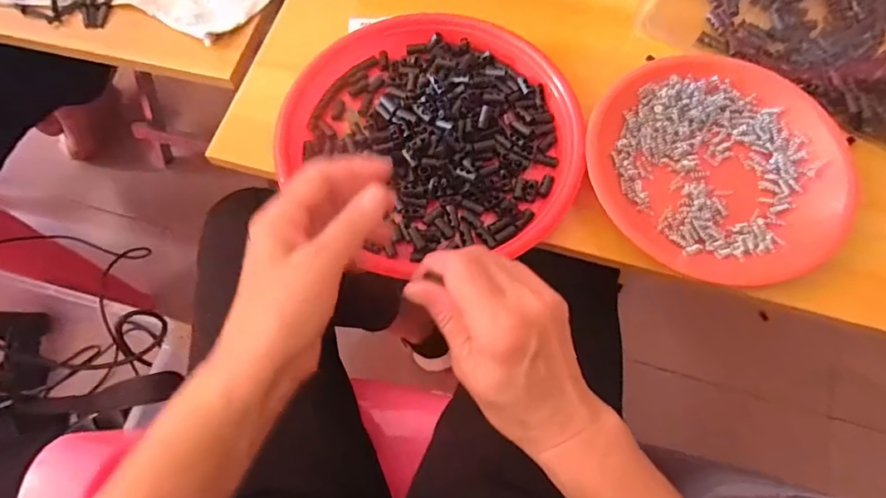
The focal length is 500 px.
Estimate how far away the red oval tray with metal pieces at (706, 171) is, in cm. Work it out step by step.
Endpoints: (588, 171), (857, 171)
Physical span ≈ 21.6 cm
Span in the image = 857 − 588 = 269 px
Depth = focal length × physical span ÷ span in the image = 500 × 21.6 ÷ 269 = 40.1 cm
